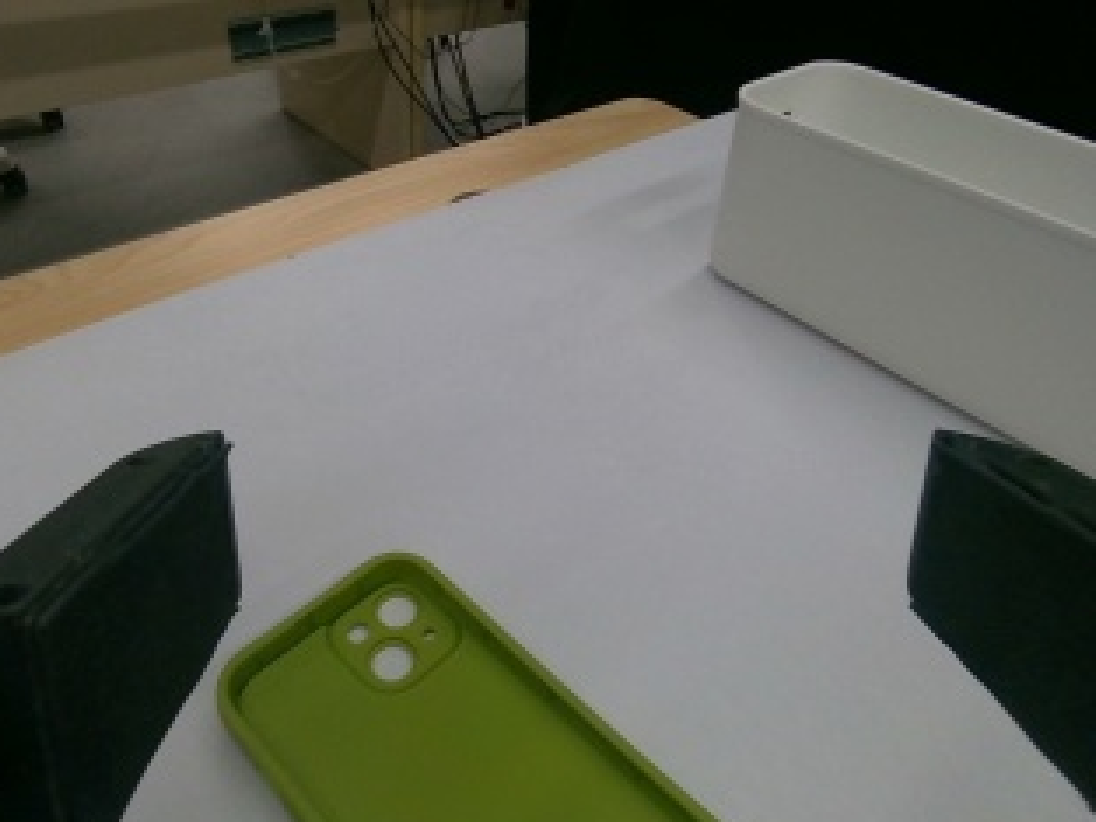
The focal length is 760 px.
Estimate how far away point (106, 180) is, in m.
1.700
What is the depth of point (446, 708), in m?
0.223
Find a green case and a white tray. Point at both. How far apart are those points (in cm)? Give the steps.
Green case: pixel (407, 725), depth ~ 21.9 cm
White tray: pixel (1003, 253), depth ~ 29.0 cm
Offset across the image ~ 26.8 cm
Depth offset = 29.0 - 21.9 = 7.1 cm
Straight-line distance = sqrt(offset across the image**2 + depth offset**2) = sqrt(26.8**2 + 7.1**2) = 27.7 cm
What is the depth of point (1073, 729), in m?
0.073
